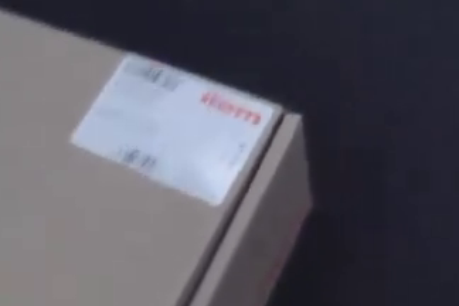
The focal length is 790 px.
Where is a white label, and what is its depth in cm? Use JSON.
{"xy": [179, 128], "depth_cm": 30.4}
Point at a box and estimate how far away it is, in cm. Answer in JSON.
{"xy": [128, 196], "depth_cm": 29.6}
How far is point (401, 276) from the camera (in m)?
0.360
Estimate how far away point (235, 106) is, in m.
0.305
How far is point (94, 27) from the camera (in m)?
0.446
